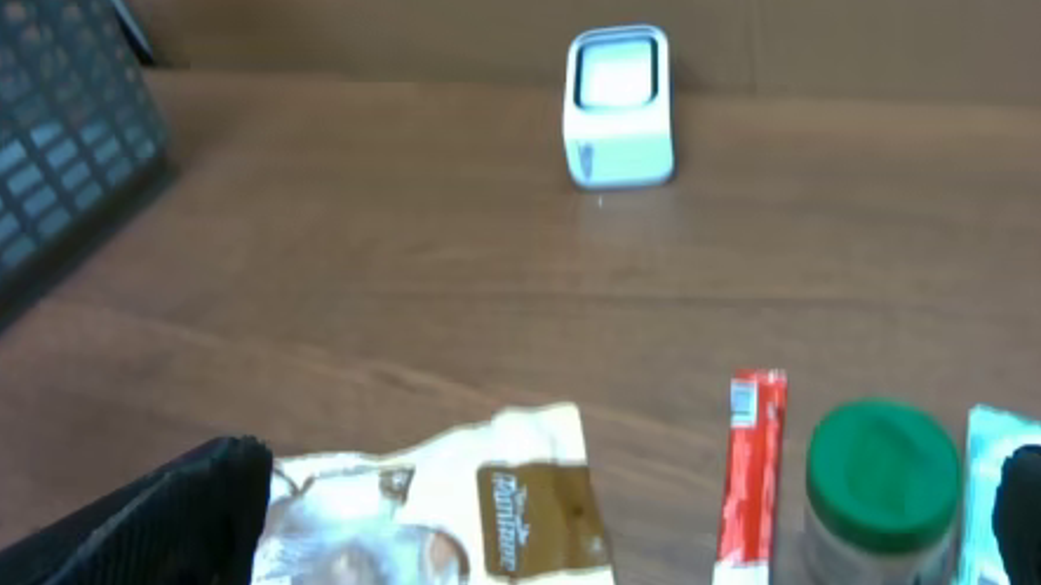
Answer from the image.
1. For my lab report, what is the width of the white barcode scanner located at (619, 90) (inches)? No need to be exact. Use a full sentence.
Measured across, the white barcode scanner located at (619, 90) comes to 3 in.
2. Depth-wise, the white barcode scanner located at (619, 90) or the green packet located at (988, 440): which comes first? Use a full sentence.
Of the white barcode scanner located at (619, 90) and the green packet located at (988, 440), nearest the camera position is the green packet.
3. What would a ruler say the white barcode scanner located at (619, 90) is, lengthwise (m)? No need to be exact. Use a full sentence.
The longest side of the white barcode scanner located at (619, 90) is approximately 0.14 m.
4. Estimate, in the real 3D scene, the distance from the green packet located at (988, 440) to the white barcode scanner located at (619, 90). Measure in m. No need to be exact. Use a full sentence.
Taking depth into account, the green packet located at (988, 440) and the white barcode scanner located at (619, 90) are 0.38 m apart.
